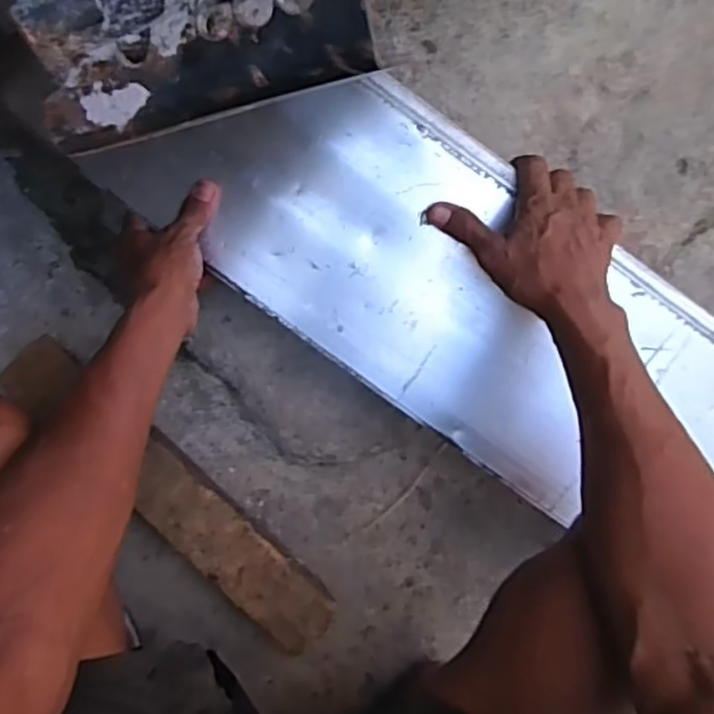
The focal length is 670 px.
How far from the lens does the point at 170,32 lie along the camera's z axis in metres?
0.221

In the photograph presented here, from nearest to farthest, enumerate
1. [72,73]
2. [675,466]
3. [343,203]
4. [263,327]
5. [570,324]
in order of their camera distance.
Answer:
1. [72,73]
2. [675,466]
3. [570,324]
4. [343,203]
5. [263,327]

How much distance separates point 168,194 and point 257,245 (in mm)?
89

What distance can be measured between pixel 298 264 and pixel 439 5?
32.9 cm

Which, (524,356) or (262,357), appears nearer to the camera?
(524,356)

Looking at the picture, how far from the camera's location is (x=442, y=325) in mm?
588

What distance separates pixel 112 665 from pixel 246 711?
0.347 ft

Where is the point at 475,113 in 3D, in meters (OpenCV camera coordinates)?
(0.120, -0.251, 0.689)

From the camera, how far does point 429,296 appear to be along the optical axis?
58.1cm

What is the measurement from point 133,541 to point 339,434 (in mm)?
243

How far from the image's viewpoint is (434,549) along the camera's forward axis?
0.737m

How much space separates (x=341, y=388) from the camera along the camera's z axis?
67.1 cm

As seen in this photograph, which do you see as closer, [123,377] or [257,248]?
[123,377]

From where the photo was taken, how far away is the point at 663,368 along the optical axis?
1.951ft

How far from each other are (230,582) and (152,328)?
0.311 metres

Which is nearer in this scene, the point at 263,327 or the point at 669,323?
the point at 669,323

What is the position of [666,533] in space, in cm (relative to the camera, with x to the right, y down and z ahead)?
(17.0, 9.7, 40.1)

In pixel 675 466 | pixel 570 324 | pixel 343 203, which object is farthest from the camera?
pixel 343 203

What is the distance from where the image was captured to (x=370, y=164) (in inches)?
21.50

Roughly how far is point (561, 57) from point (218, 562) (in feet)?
2.037

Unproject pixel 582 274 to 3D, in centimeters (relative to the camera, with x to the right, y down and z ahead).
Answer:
(15.9, -6.0, 49.7)

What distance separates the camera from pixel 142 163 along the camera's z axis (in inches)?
22.00

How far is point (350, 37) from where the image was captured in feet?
0.675
